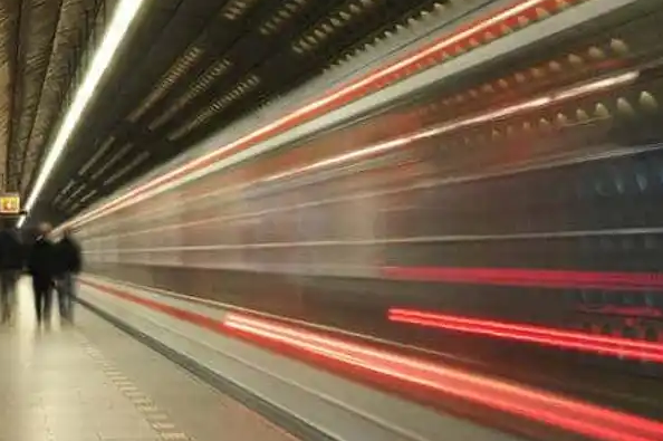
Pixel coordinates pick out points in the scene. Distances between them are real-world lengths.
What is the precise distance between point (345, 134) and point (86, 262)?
3780 cm

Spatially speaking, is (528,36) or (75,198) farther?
(75,198)

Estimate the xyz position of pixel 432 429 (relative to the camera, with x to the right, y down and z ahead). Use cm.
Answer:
(58, 121, 772)

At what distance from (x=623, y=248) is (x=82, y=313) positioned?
27261 mm

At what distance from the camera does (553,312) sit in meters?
6.07

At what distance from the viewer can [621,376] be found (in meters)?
5.40

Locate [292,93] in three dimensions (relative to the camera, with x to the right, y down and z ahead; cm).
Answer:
(-36, -120, 1268)

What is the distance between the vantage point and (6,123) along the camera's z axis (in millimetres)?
29975

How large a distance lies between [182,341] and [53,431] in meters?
8.08

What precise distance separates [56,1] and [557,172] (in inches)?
446

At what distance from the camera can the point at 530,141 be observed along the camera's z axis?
20.5ft

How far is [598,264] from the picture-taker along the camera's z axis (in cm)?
557

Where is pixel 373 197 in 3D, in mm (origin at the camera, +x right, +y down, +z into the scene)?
(292, -163, 9275)

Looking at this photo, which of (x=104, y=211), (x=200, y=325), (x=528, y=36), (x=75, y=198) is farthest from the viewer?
(x=75, y=198)

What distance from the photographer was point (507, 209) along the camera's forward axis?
6.63m

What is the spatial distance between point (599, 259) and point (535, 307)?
0.77m

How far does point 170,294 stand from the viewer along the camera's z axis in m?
22.2

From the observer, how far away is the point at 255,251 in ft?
46.4

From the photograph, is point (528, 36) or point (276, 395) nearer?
point (528, 36)

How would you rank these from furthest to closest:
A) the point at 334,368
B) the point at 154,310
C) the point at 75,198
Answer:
the point at 75,198 → the point at 154,310 → the point at 334,368

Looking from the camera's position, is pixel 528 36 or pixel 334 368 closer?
pixel 528 36

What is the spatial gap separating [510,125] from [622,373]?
163cm

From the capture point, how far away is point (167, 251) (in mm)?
22501
